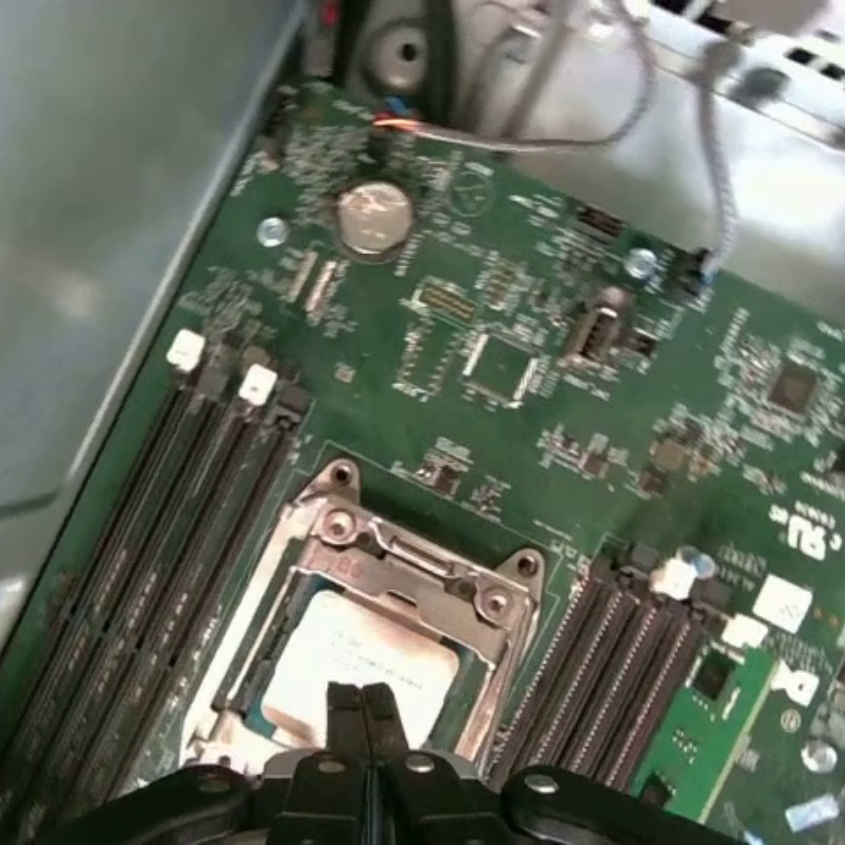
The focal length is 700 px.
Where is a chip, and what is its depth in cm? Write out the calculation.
Position in the image: (796, 386)
Endpoints: (785, 408), (804, 366)
Size in pixels = √((804 - 785)² + (408 - 366)²) = 46 px
Actual size ≈ 1.2 cm
Distance from the camera = focal length · actual size / size in pixels = 700 · 1.2 / 46 = 18.3 cm
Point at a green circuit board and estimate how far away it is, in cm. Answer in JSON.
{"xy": [499, 440], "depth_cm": 19.0}
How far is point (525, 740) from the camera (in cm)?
18.6
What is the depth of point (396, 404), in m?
0.191
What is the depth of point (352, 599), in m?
0.184
